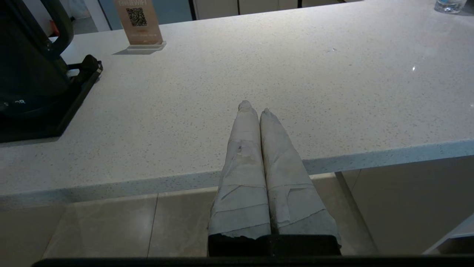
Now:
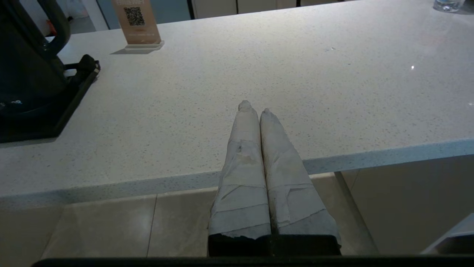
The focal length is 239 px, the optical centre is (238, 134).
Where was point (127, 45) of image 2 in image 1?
[129, 45]
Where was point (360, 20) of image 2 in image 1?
[362, 22]
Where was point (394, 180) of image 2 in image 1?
[395, 181]
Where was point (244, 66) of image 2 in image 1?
[246, 67]
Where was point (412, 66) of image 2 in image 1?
[413, 68]
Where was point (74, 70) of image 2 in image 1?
[77, 70]
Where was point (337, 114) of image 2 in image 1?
[338, 114]
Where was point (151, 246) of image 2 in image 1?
[152, 246]
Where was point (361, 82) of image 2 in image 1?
[363, 82]
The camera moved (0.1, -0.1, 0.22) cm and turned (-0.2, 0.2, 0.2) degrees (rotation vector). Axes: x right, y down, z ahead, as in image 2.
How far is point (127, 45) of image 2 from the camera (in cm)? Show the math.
Same point in image 1: (129, 45)
Lens distortion: small
Corrected for the turn = (129, 45) rotated by (0.2, -0.2, -0.2) degrees = (128, 44)
Disparity in x = 128 - 127 = 1 px, too small to triangulate
Estimated depth ≈ 64.6 cm
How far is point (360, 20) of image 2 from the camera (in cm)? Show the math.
Same point in image 1: (362, 22)
Lens distortion: small
Corrected for the turn = (362, 22) rotated by (0.2, -0.2, -0.2) degrees = (361, 21)
Disparity in x = 361 - 360 = 1 px, too small to triangulate
Estimated depth ≈ 62.9 cm
